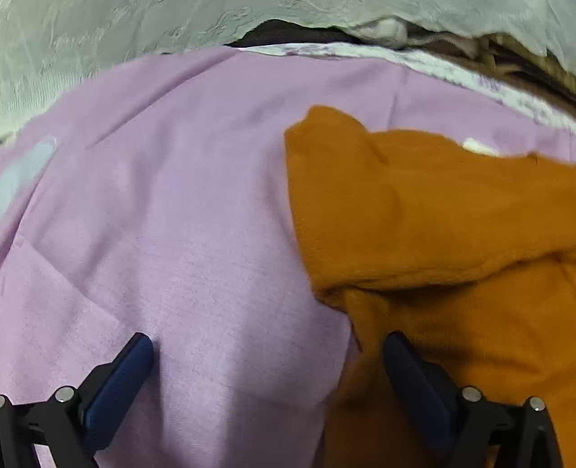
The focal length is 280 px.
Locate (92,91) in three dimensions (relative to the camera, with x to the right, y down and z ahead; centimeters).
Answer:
(-29.5, -23.2, 30.9)

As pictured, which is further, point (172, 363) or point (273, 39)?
point (273, 39)

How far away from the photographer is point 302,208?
122mm

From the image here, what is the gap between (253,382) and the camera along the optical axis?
0.083m

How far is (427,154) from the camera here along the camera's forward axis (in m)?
0.157

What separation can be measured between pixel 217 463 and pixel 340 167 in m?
0.133

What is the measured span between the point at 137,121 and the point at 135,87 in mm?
104

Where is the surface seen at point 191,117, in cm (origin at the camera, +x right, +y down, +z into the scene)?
(-8.2, -10.4, 21.9)

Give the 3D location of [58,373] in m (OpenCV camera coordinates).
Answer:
(-0.098, 0.058, 0.077)

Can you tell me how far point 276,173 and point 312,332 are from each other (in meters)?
0.097

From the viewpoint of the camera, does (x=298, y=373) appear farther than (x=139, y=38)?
No

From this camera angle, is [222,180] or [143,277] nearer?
[143,277]

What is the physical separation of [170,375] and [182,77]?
0.319m

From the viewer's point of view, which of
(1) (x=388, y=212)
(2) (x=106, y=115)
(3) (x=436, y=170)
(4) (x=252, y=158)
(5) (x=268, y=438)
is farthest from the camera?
(2) (x=106, y=115)

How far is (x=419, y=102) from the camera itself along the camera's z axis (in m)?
0.222

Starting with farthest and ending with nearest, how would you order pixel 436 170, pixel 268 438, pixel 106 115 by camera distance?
pixel 106 115 → pixel 436 170 → pixel 268 438

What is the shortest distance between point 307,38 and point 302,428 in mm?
541

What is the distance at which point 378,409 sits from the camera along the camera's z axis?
79 mm

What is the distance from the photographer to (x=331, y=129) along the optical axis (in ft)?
0.482

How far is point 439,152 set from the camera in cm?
15.9

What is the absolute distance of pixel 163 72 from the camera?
0.955 ft

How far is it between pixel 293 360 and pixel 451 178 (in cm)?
12.9

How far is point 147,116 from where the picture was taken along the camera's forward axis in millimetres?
220
